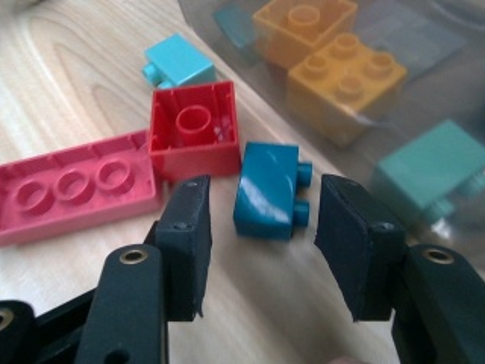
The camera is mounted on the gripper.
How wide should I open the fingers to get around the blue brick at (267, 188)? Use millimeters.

About 20 millimetres

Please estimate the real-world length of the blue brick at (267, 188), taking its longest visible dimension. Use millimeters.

About 34 millimetres

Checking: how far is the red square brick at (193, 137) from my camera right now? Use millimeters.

About 119 millimetres

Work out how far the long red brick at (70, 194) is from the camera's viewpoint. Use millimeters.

About 124 millimetres

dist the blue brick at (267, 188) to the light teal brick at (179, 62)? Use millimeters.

About 76 millimetres

